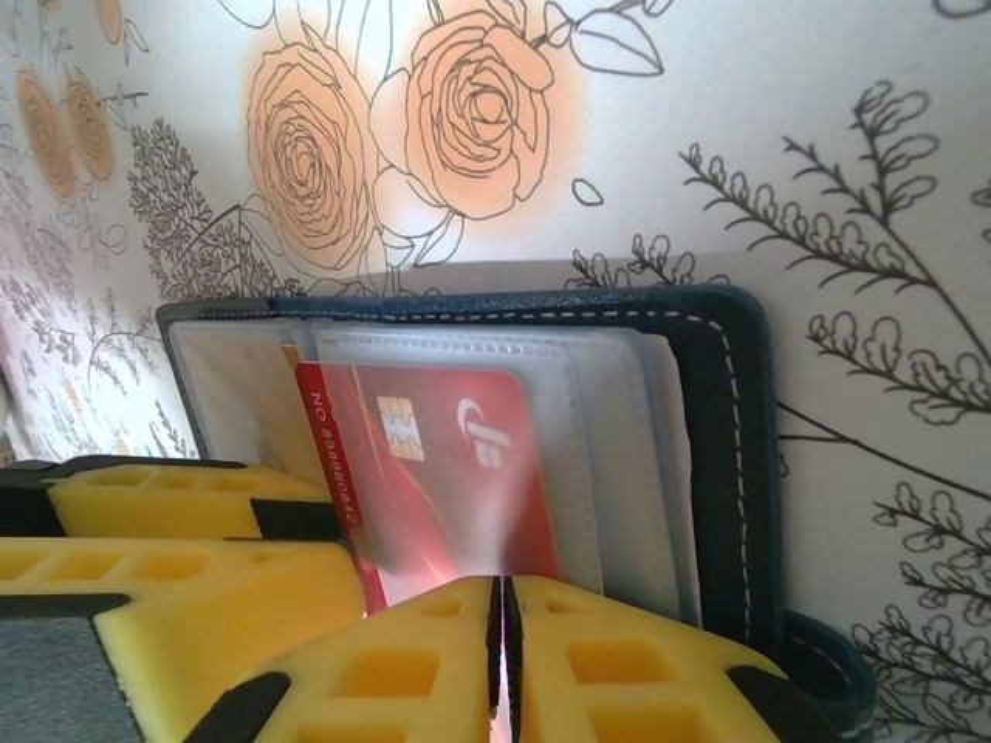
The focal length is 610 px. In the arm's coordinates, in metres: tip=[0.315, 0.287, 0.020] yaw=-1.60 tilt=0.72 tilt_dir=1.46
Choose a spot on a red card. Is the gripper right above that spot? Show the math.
Red card: at (438, 440)
Spot straight below the gripper: (548, 565)
Offset right in the image ~ -0.016 m
Offset up in the image ~ 0.023 m
Image right, in the arm's axes = (cos(yaw), sin(yaw)) = (cos(-1.60), sin(-1.60)) = (-0.029, -1.000)
Image up, in the arm's axes = (-sin(yaw), cos(yaw)) = (1.000, -0.029)
Move = offset right * image right + offset up * image up = -0.016 * (-0.029, -1.000) + 0.023 * (1.000, -0.029) = (0.023, 0.015) m
New position = tip + move = (0.315, 0.287) + (0.023, 0.015) = (0.338, 0.302) m
Length of the move = sqrt(0.023**2 + 0.015**2) = 0.027 m
Lined up (within 0.02 m)? 0.027 >= 0.02, so no
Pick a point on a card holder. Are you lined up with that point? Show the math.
Card holder: at (714, 325)
Spot straight below the gripper: (548, 565)
Offset right in the image ~ 0.024 m
Offset up in the image ~ 0.048 m
Image right, in the arm's axes = (cos(yaw), sin(yaw)) = (cos(-1.60), sin(-1.60)) = (-0.029, -1.000)
Image up, in the arm's axes = (-sin(yaw), cos(yaw)) = (1.000, -0.029)
Move = offset right * image right + offset up * image up = 0.024 * (-0.029, -1.000) + 0.048 * (1.000, -0.029) = (0.047, -0.025) m
New position = tip + move = (0.315, 0.287) + (0.047, -0.025) = (0.362, 0.262) m
Length of the move = sqrt(0.047**2 + (-0.025)**2) = 0.053 m
Lined up (within 0.02 m)? 0.053 >= 0.02, so no
